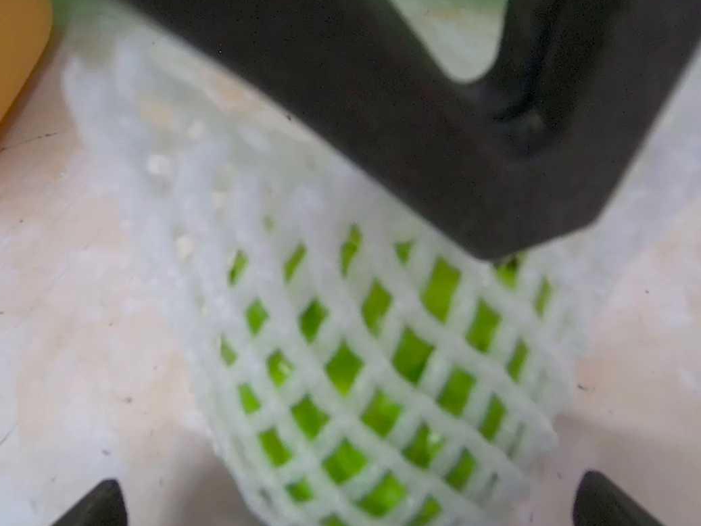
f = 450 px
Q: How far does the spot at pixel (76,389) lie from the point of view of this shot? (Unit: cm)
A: 12.5 cm or so.
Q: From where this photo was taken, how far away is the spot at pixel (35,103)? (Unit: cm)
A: The camera is 16.9 cm from the spot at pixel (35,103).
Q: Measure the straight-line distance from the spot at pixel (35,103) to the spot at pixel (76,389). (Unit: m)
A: Just about 0.110 m.
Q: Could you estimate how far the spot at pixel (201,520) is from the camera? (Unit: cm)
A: I'd say 11.3 cm.
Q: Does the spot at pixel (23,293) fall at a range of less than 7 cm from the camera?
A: No
